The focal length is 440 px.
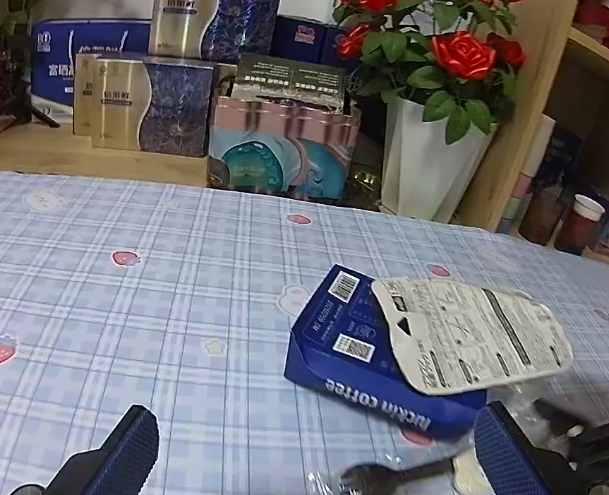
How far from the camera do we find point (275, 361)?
0.331m

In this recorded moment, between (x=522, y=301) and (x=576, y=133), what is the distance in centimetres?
81.8

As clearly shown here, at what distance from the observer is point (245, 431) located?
26.9cm

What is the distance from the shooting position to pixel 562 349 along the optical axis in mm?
310

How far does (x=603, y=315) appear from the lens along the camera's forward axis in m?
0.511

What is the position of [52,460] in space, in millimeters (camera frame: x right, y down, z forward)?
(-157, 127, 211)

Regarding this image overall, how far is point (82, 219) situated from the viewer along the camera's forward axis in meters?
0.450

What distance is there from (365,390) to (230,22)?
63.2cm

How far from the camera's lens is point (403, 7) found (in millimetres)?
487

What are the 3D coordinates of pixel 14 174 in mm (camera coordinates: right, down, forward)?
(-411, -113, 514)

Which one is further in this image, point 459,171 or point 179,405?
point 459,171

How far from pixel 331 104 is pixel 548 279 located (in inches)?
17.03

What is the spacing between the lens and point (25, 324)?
300 mm

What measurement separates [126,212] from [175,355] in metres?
0.233

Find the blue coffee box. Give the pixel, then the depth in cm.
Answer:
(352, 354), 29.6 cm

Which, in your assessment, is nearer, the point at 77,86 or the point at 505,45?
the point at 505,45

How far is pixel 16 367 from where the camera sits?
262 millimetres

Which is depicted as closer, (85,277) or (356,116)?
(85,277)

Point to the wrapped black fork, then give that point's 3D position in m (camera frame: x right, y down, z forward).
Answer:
(387, 478), at (0.055, 0.150, 0.252)
